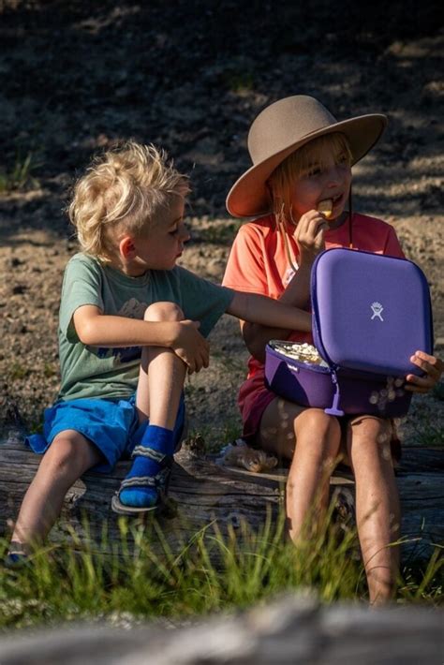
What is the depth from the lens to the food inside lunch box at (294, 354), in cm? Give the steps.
Edges: (268, 344), (328, 365)
Real span across the line of sight ~ 21.9 cm
Apparent span = sqrt((328 - 268)**2 + (365 - 344)**2) = 64 px
Focal length ~ 2230 px
Distance = focal length * real span / apparent span = 2230 * 21.9 / 64 = 763.1 cm
